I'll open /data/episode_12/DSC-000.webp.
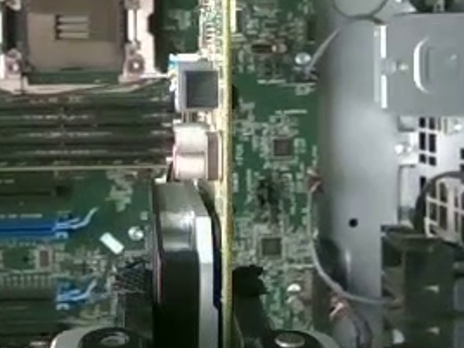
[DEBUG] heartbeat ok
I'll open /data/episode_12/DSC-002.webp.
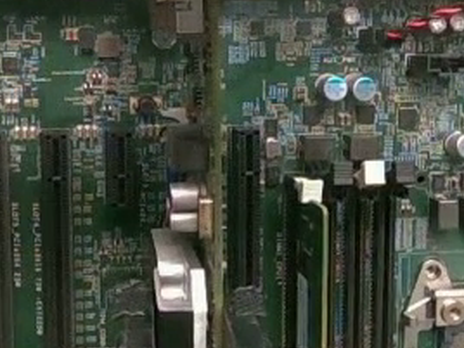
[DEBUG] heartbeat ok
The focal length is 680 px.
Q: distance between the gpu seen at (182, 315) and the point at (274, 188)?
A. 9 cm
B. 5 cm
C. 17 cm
A
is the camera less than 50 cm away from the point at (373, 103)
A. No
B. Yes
B
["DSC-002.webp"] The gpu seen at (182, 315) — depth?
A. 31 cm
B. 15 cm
B
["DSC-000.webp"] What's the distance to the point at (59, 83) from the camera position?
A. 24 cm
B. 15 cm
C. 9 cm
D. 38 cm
D
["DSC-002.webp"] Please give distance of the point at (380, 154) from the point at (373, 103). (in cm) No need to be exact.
2 cm
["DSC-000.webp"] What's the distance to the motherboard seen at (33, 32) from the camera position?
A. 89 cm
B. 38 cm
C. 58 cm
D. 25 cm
B
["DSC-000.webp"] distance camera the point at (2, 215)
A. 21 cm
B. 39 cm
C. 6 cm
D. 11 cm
B
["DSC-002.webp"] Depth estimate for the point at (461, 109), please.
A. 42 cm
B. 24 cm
B
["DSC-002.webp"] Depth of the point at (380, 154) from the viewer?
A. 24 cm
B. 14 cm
A
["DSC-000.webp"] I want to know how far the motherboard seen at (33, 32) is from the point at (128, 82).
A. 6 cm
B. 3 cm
A
